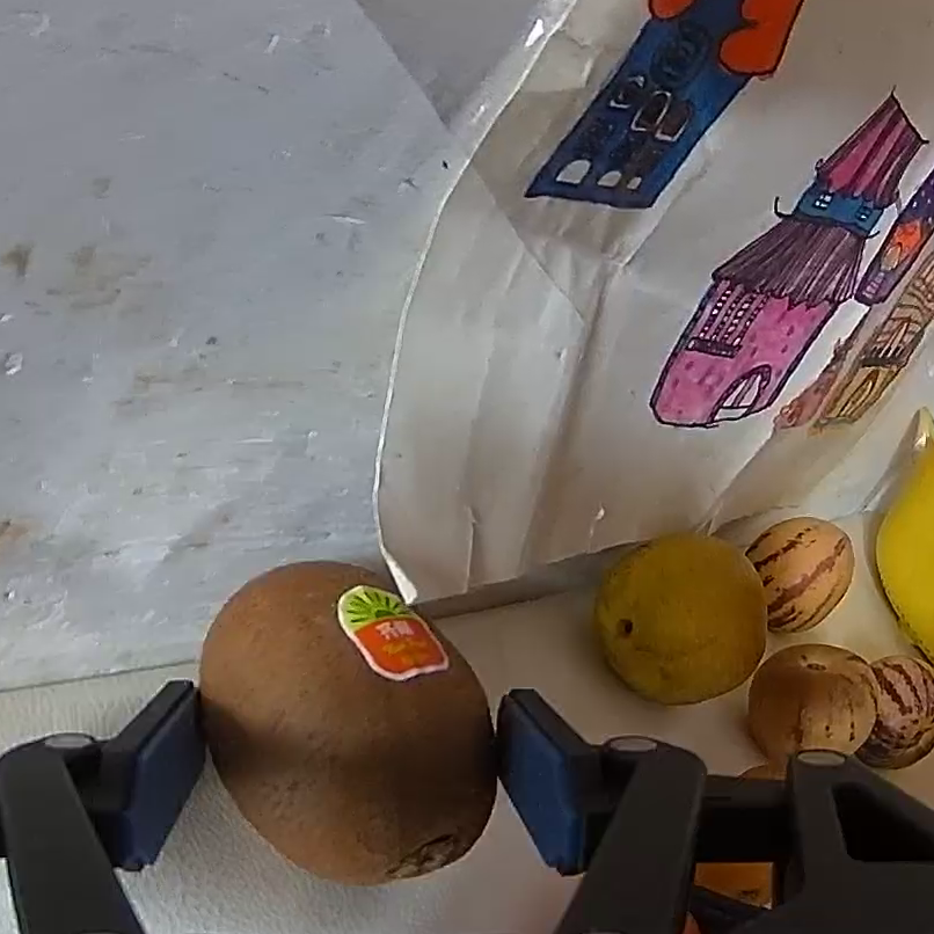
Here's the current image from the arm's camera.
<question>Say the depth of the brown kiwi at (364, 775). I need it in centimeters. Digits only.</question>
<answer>12.3</answer>
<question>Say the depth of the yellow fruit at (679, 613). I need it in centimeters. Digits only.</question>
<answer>23.1</answer>
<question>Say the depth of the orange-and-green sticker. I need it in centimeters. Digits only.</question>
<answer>13.5</answer>
